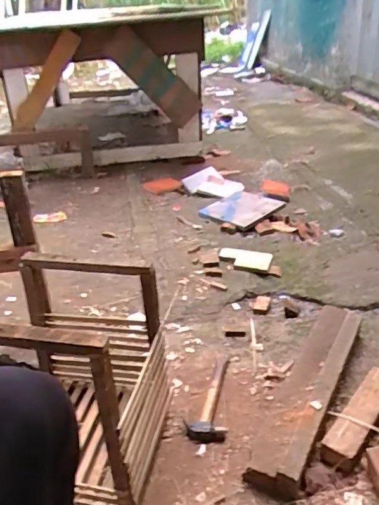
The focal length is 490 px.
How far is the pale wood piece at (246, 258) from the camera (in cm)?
165.3
